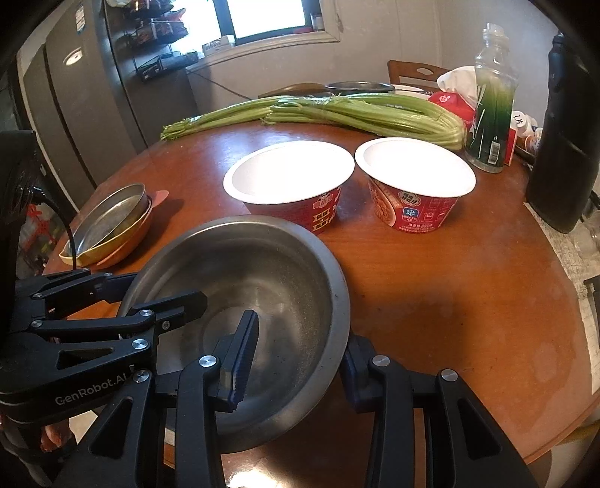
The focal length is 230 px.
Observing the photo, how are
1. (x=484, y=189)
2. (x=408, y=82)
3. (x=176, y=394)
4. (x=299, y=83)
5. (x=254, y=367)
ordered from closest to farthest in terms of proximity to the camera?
(x=176, y=394) → (x=254, y=367) → (x=484, y=189) → (x=408, y=82) → (x=299, y=83)

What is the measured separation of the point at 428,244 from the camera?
17.3 cm

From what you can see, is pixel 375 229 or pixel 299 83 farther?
pixel 299 83

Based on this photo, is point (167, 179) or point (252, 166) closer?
point (252, 166)

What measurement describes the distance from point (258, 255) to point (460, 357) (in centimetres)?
15.2

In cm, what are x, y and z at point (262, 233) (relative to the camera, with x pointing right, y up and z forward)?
(-2.2, 1.5, 14.8)

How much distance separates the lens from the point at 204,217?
0.244 m

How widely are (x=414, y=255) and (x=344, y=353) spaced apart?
4.63 inches

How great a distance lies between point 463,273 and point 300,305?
132mm

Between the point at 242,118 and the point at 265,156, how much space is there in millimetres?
392

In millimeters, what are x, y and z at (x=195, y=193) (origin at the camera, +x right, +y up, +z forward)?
(-137, 87, 288)

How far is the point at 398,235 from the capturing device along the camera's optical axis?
0.607 ft

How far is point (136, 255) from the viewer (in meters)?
0.222

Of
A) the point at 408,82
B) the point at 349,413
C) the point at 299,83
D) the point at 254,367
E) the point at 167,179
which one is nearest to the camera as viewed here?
the point at 349,413

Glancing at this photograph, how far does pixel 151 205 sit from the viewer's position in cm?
23.4

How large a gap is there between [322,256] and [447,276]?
4.23 inches

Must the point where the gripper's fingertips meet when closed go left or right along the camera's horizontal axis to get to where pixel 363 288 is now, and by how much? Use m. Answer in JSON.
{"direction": "right", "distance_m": 0.046}

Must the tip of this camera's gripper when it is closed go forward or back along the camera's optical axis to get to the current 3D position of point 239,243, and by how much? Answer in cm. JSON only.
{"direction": "forward", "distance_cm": 2.7}

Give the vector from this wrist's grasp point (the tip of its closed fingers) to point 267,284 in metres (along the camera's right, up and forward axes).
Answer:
(-0.020, 0.017, 0.027)

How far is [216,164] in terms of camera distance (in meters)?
0.343

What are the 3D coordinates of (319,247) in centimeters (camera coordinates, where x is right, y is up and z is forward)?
(1.3, 0.5, 12.9)

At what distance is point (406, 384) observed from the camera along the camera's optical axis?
0.063m

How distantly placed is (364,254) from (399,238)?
0.037 metres

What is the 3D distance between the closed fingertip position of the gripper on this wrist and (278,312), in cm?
2.4

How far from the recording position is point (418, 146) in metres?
0.194

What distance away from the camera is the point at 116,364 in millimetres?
57

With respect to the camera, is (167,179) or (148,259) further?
(167,179)
